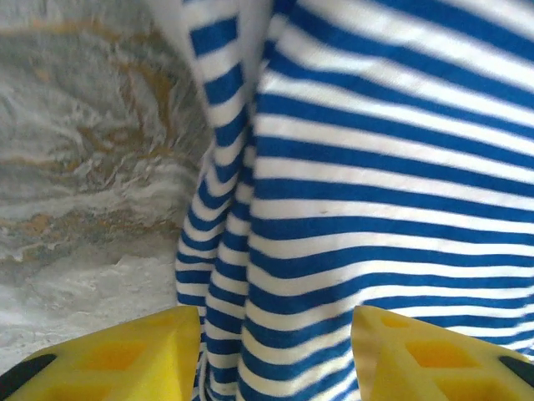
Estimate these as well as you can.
<question>which direction should the robot hand go, and how much, to face the striped cloth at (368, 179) straight on
Measure in m. Leave out the unit. Count left and up as positive.</question>
<answer>[-0.025, +0.038]</answer>
<question>How far away along the pointing direction is the striped cloth from the gripper fingertips? Measure in m. Leave out the unit.</question>
<answer>0.015</answer>
